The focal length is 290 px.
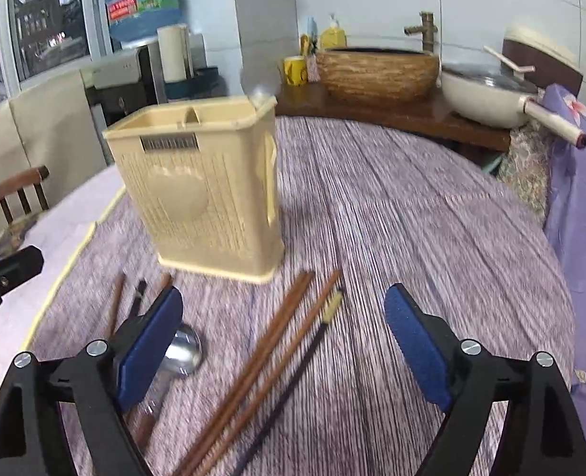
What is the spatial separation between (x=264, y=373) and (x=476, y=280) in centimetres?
21.4

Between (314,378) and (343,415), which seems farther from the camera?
(314,378)

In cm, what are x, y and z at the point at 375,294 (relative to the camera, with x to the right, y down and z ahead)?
(7.3, 5.2, 25.2)

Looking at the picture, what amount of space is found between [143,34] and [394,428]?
1.061 meters

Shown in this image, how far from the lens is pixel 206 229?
0.243 meters

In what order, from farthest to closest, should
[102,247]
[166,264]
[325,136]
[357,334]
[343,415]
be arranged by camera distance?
1. [325,136]
2. [102,247]
3. [166,264]
4. [357,334]
5. [343,415]

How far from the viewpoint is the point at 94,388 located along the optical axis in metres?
0.052

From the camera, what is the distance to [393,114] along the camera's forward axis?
640 millimetres

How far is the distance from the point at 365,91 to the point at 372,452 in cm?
75.3

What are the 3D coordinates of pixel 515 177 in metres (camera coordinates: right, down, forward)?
(0.549, -0.130, 0.556)

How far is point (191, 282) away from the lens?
277 mm

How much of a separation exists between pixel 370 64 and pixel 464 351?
2.383ft

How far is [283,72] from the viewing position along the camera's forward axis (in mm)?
987

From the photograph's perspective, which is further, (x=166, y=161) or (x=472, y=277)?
(x=472, y=277)

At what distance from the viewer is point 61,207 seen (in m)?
0.412

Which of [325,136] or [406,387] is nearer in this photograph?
[406,387]

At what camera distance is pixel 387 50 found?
821 mm

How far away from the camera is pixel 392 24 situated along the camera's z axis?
32.28 inches

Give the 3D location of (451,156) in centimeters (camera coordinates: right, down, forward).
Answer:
(28.2, -13.7, 45.2)

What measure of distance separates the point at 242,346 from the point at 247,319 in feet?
0.092

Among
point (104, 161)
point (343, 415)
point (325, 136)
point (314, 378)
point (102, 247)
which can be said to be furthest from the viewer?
point (104, 161)

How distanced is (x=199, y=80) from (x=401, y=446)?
36.16 inches

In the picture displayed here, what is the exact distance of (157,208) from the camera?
0.240m
